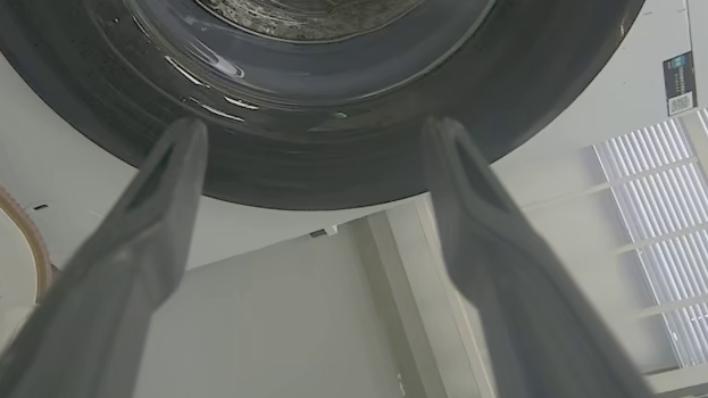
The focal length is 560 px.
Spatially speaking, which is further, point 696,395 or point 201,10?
point 696,395

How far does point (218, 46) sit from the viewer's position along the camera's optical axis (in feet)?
1.57

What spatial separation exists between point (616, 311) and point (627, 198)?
36.9 centimetres

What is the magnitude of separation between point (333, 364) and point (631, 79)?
3.644 feet

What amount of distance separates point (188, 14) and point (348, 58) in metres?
0.15

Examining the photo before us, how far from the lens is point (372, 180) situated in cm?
51.4

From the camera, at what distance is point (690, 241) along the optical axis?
1923 mm

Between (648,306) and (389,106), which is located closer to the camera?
(389,106)

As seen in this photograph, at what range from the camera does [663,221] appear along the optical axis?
6.331ft

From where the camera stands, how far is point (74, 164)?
0.54 meters

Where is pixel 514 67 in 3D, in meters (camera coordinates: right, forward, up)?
(0.126, 0.443, 0.104)

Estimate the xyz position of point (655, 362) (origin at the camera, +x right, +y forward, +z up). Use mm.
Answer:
(929, 1884, -498)

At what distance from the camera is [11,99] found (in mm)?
483

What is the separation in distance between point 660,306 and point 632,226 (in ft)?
0.85

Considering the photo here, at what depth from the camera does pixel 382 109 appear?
0.48 metres

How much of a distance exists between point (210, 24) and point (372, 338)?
1.39 meters

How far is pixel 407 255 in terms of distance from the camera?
219.5cm

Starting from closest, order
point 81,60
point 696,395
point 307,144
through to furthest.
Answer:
point 81,60
point 307,144
point 696,395

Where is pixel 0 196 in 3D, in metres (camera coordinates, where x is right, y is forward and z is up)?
(-0.310, 0.477, 0.001)

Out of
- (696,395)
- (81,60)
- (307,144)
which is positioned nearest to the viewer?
(81,60)

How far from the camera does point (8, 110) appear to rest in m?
0.49

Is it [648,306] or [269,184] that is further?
[648,306]

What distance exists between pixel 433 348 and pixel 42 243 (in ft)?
6.03
